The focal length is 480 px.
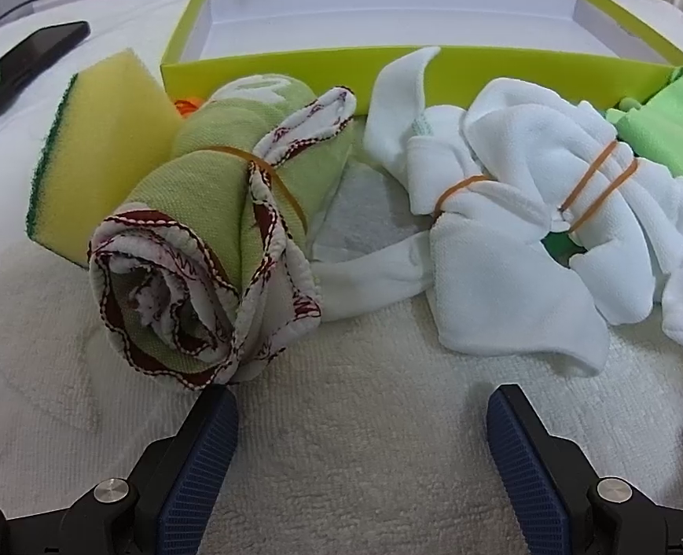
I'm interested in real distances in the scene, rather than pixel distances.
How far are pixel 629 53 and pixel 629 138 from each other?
15.4cm

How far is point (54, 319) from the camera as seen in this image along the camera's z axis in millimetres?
140

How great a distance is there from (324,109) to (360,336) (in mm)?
75

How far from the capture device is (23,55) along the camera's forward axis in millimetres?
266

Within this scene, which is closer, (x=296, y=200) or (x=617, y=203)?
(x=617, y=203)

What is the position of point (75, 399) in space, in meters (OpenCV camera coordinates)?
(-0.077, 0.035, 0.122)

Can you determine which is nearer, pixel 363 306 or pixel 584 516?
pixel 584 516

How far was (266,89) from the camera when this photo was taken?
0.157 metres

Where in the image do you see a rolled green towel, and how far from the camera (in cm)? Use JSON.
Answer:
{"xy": [214, 239], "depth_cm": 10.6}

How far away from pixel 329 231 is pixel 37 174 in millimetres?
94

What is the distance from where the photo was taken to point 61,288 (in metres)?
0.149

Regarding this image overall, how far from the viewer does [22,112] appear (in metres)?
0.236

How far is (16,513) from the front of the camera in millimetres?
98

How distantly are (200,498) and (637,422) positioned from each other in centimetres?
11.3

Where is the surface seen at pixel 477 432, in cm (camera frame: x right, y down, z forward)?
(3.4, 4.0, 11.5)

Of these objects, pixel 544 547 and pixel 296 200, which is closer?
pixel 544 547

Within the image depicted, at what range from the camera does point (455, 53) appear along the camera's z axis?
182 mm

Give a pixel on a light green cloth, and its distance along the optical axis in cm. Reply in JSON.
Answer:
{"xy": [674, 129], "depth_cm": 16.8}

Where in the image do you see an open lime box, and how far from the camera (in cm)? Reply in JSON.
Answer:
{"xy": [411, 27], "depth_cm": 27.3}

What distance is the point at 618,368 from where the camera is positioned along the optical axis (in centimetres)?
12.4
